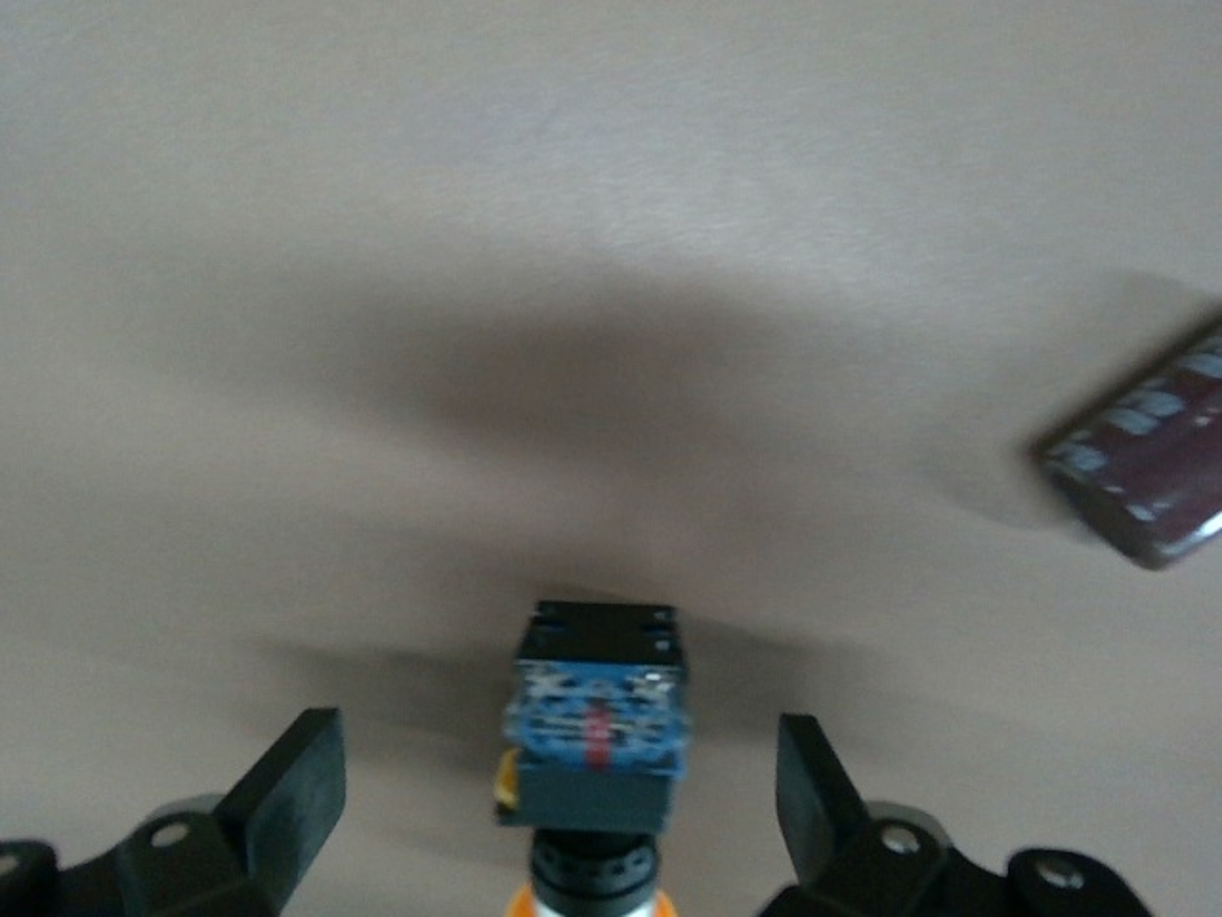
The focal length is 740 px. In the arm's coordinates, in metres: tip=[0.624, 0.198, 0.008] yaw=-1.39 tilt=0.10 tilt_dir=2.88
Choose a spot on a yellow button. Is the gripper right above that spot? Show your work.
Yellow button: at (508, 780)
Going straight down, the gripper lands at: (567, 730)
Offset right in the image ≈ -0.011 m
Offset up in the image ≈ -0.006 m
Image right, in the arm's axes = (cos(yaw), sin(yaw)) = (cos(-1.39), sin(-1.39)) = (0.180, -0.984)
Image up, in the arm's axes = (-sin(yaw), cos(yaw)) = (0.984, 0.180)
Move = offset right · image right + offset up · image up = -0.011 · (0.180, -0.984) + (-0.006) · (0.984, 0.180) = (-0.008, 0.010) m
Target = tip + move = (0.624, 0.198) + (-0.008, 0.010) = (0.616, 0.208) m
Distance to move = √((-0.008)² + 0.010²) = 0.013 m
Lined up (within 0.02 m)? 0.013 < 0.02, so yes
